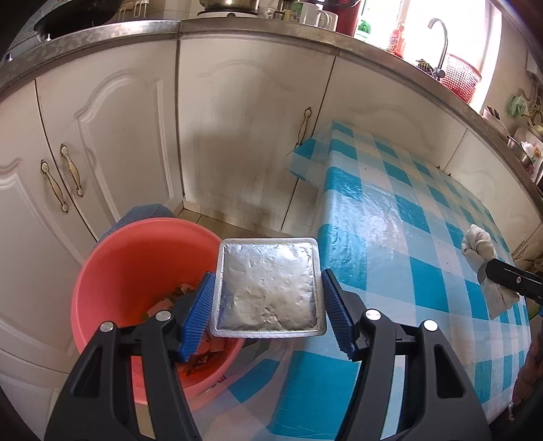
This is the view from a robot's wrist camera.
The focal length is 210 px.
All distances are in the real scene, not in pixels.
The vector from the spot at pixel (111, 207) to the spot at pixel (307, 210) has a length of 23.7 inches.
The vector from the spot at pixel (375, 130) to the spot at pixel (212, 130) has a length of 18.2 inches.
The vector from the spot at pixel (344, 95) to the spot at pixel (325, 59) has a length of 4.0 inches.
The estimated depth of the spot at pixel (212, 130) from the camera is 22.5 inches.
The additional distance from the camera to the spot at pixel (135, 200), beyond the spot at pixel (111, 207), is 3.6 inches.
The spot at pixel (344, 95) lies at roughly 16.0 inches from the camera.
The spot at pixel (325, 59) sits 14.0 inches from the camera.
